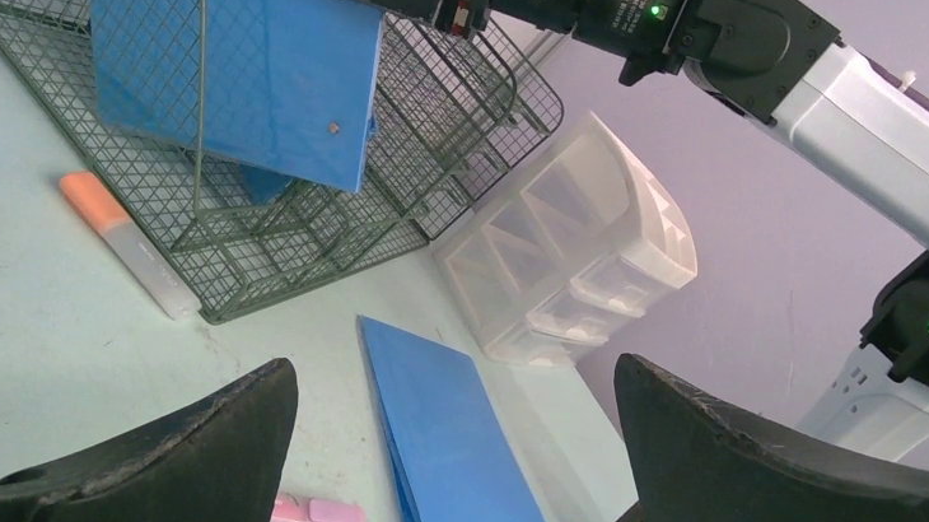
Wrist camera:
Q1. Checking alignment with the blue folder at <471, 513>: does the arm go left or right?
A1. Right

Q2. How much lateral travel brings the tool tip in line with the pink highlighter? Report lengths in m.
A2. Left by 0.089 m

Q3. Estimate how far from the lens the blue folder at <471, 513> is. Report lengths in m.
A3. 0.438 m

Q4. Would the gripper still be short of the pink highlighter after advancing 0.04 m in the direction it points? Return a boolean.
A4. False

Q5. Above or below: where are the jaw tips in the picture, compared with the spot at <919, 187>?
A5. Below

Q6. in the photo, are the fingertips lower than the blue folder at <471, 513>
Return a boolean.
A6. False

